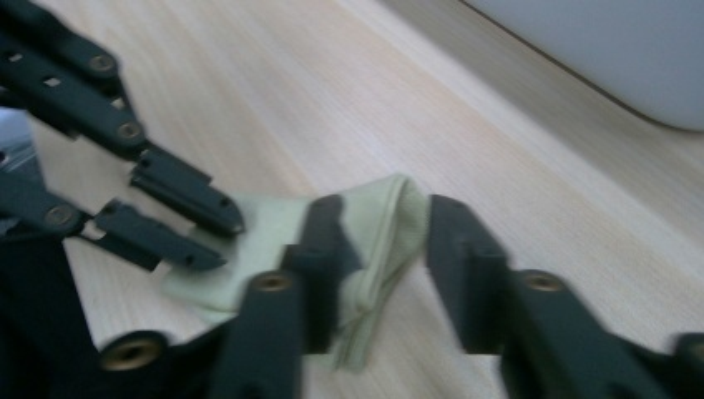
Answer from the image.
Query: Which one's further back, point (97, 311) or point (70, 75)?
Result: Point (97, 311)
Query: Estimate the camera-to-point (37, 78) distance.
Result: 0.107 m
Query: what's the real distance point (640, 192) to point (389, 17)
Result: 0.150 m
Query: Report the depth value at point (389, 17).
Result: 0.203 m
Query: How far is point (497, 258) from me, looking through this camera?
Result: 0.068 m
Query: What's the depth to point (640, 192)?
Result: 0.139 m
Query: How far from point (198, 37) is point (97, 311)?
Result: 0.165 m
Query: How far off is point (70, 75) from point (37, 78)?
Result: 0.008 m
